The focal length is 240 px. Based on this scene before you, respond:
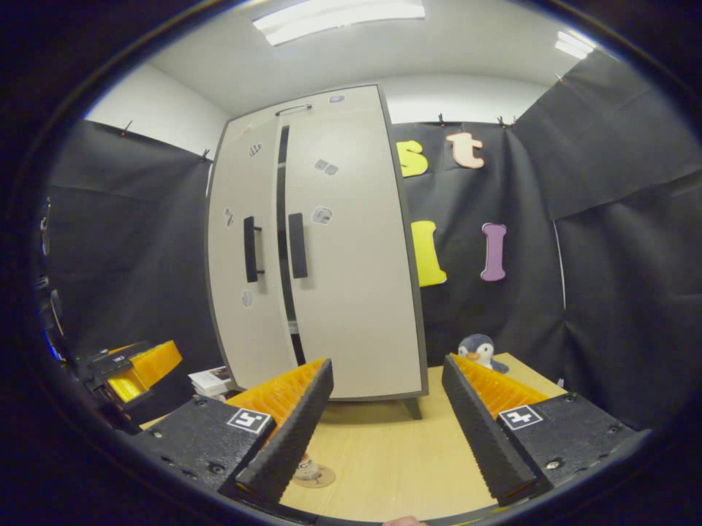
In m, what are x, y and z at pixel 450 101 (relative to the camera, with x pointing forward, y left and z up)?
(1.040, -0.577, 1.173)

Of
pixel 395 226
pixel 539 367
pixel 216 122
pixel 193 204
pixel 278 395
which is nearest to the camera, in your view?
pixel 278 395

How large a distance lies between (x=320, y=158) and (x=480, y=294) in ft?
2.967

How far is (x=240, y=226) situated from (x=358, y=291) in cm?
33.7

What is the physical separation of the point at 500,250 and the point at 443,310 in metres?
0.409

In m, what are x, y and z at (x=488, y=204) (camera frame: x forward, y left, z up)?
(0.913, -0.620, 0.311)

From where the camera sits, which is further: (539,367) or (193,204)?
(193,204)

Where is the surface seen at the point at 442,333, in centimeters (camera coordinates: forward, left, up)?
(96.8, -41.4, -36.9)

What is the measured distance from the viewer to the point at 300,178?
1.676 feet

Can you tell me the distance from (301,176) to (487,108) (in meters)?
1.349

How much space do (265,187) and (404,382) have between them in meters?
0.608

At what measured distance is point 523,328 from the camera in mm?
870

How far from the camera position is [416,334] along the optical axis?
45.0 cm

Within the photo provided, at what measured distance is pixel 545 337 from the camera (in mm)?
810

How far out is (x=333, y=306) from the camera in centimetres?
47.5

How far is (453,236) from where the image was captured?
949mm

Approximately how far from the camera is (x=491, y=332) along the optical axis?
92.4 centimetres

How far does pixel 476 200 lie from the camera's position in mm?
931

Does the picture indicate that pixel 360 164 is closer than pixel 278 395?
No

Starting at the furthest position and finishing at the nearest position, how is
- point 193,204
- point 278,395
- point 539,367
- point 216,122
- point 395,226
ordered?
1. point 216,122
2. point 193,204
3. point 539,367
4. point 395,226
5. point 278,395

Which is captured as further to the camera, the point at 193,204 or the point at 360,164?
the point at 193,204

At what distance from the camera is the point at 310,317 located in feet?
1.577

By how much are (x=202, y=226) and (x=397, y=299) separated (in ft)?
3.956
